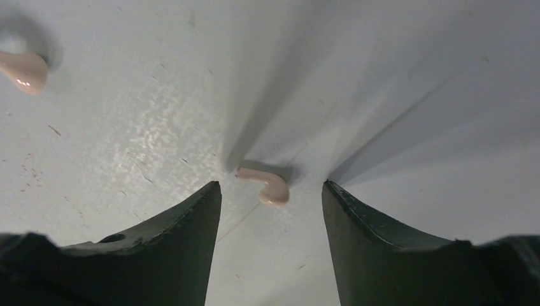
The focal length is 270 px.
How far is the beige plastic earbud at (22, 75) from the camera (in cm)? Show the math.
Physical span ≈ 1.6 cm
Opposite edges: (22, 91), (24, 52)
Span in pixels = √((24 − 22)² + (91 − 52)²) = 39 px
Depth = focal length × physical span / span in pixels = 270 × 1.6 / 39 = 11.1 cm
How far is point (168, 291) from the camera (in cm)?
7.4
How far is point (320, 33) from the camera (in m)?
0.098
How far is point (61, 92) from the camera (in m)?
0.131
